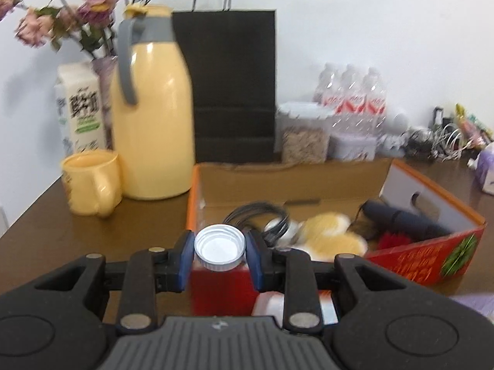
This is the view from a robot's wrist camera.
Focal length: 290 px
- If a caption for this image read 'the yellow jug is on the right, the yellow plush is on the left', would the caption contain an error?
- yes
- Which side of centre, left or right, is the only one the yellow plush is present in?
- right
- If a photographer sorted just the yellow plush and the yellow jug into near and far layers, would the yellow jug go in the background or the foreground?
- the background
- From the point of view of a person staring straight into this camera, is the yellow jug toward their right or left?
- right
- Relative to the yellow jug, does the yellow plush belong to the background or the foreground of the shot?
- the foreground
